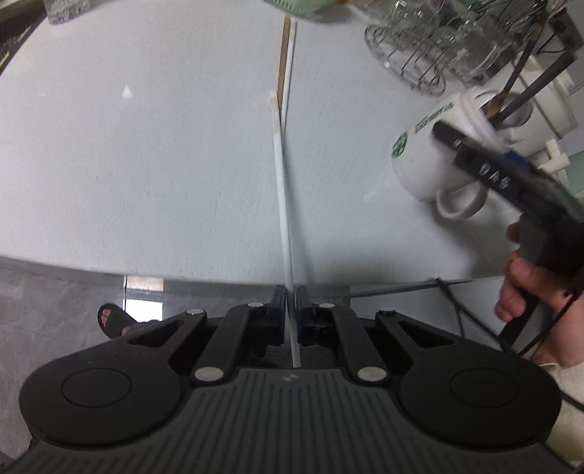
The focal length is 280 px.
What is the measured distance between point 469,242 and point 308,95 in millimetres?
268

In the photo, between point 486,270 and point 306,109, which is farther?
point 486,270

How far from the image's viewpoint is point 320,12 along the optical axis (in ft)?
1.126

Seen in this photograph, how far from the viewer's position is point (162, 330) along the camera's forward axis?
82 millimetres

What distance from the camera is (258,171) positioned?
0.782 feet

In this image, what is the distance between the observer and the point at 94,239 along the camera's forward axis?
0.591ft

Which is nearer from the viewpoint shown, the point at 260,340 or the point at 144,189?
the point at 260,340

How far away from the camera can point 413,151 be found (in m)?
0.251

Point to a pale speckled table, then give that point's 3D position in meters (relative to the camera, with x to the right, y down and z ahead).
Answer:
(144, 162), at (-0.126, -0.063, 0.208)

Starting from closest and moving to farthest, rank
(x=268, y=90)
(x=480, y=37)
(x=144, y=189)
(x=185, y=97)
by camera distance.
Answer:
(x=144, y=189), (x=185, y=97), (x=268, y=90), (x=480, y=37)

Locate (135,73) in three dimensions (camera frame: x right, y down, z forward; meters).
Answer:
(-0.168, -0.175, 0.224)

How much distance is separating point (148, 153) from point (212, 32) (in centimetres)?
19.4

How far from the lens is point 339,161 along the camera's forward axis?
0.268 m

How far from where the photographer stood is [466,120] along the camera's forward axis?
0.187 meters

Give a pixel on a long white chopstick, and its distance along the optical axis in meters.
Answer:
(283,203), 0.222 meters

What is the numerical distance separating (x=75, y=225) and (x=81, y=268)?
36 mm

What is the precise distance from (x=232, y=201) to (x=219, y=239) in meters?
0.034

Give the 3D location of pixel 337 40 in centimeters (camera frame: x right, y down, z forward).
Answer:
(6.8, -28.9, 33.1)

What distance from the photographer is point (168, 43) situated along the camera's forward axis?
245 millimetres
